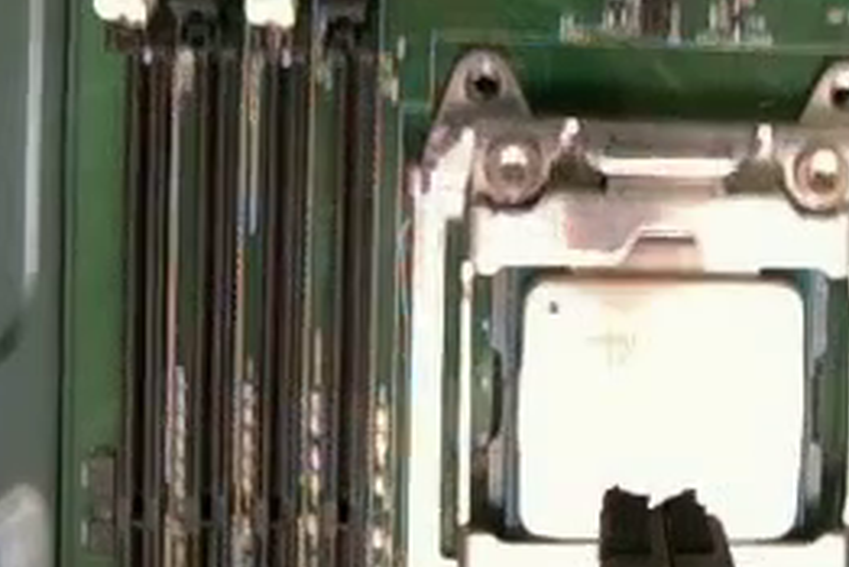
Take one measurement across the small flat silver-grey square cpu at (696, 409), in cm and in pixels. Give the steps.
Physical span ≈ 4.4 cm
Endpoints: (516, 409), (805, 409)
Span in pixels = 805 - 516 = 289 px
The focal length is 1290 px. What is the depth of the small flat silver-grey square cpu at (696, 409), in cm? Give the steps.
Depth = focal length * physical span / span in pixels = 1290 * 4.4 / 289 = 19.6 cm
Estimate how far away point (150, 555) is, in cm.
19.5
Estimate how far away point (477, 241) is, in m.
0.191
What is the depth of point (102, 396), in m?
0.195
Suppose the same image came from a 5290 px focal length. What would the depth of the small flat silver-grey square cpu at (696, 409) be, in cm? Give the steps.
Depth = focal length * physical span / span in pixels = 5290 * 4.4 / 289 = 80.5 cm
